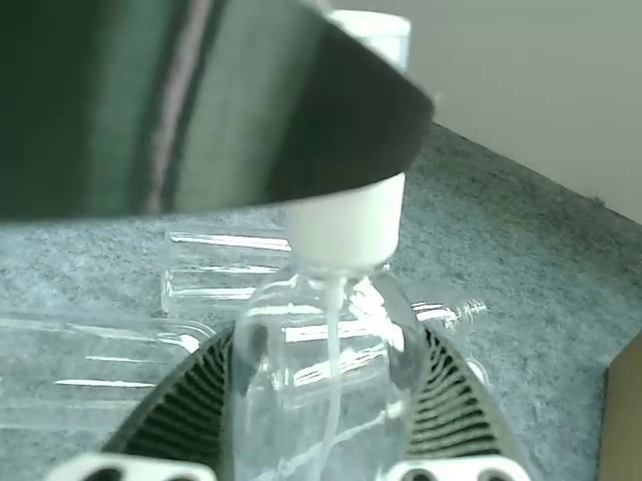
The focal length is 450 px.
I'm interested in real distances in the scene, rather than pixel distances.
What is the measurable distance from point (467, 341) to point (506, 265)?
0.265ft

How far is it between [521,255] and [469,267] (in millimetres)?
48

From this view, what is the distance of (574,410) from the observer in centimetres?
22.9

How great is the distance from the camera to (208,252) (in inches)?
9.72

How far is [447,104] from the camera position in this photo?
42.7cm

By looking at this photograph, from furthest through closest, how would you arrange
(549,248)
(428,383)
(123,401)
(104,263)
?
(549,248), (104,263), (123,401), (428,383)

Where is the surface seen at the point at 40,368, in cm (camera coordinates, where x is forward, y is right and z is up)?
(18.1, -11.7, -5.1)

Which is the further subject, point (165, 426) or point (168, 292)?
point (168, 292)

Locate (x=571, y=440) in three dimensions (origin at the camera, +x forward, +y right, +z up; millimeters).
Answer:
(216, 114, -95)

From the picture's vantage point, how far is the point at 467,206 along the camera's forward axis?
34.3cm

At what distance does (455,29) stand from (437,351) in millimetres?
366

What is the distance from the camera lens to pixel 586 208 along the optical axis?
38.3 cm

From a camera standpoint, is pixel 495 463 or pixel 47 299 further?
pixel 47 299

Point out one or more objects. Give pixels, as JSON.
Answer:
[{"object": "bottle", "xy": [302, 421]}]

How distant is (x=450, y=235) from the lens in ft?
1.020

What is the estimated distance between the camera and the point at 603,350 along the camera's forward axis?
266mm

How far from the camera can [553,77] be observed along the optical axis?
1.220 ft

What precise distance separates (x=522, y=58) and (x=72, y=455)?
15.82 inches
